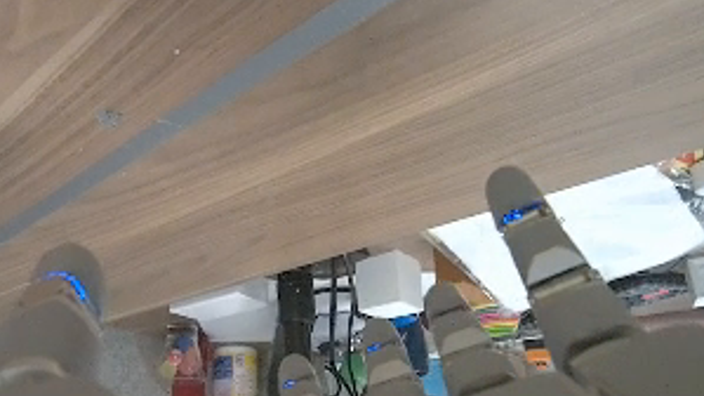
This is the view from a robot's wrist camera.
1. Which is further into the scene, the surface at [658, 8] or the surface at [481, 208]?
surface at [481, 208]
2. Any idea how far the surface at [107, 220] is from the surface at [481, 208], in cm? Number only.
33.3
3. checking depth order, the surface at [370, 71] or the surface at [599, 215] nearer the camera?
surface at [370, 71]
4. The surface at [107, 220]: less than 20 cm from camera? (Y/N)
N
5. Tell me how far into the scene the surface at [486, 173] sits, measured from the camera. Report lengths in cm. Number only.
43.2
